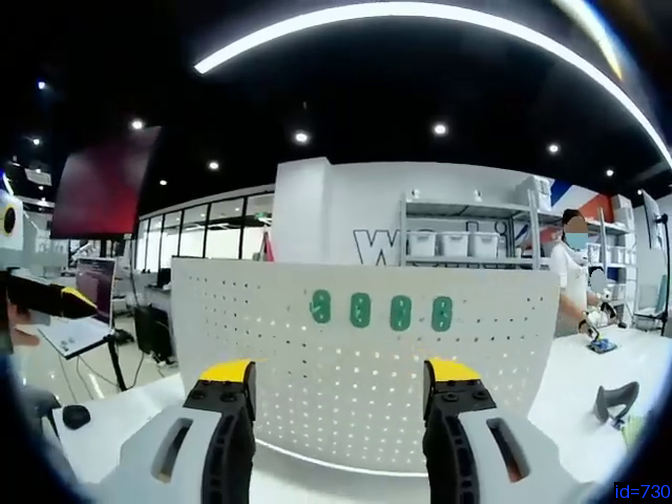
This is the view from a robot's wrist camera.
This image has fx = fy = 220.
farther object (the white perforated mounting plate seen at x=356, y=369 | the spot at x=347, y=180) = The spot at x=347, y=180.
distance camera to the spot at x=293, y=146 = 3.14 m.
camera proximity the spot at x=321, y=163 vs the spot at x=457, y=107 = The spot at x=457, y=107.
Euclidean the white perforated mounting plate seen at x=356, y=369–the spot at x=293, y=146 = 3.54 m.
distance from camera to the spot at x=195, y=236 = 4.23 m.
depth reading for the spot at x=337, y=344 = 0.28 m.
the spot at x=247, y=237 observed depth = 3.74 m.
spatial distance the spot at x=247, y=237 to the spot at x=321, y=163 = 1.97 m.
